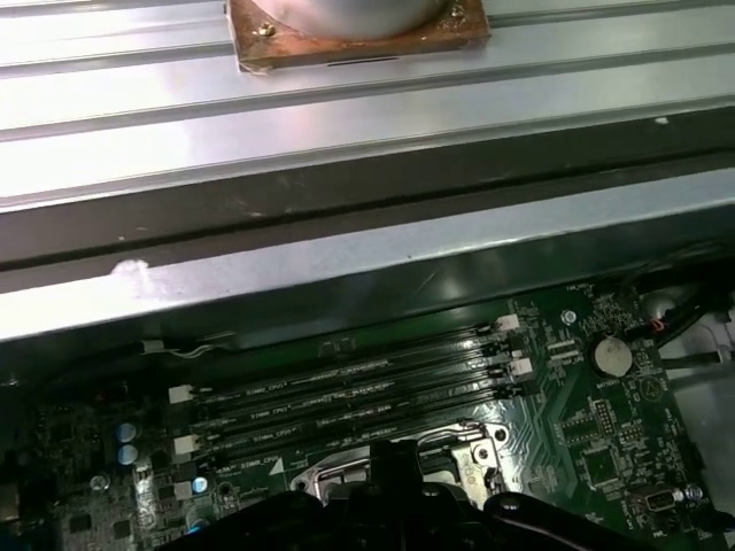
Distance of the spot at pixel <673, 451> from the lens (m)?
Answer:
0.224
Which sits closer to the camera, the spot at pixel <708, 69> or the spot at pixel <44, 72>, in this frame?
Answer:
spot at pixel <44, 72>
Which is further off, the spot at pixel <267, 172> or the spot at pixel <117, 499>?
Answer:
spot at pixel <117, 499>
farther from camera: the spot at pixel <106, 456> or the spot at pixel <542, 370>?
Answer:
spot at pixel <542, 370>
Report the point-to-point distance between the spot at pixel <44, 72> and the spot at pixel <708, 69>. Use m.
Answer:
0.418
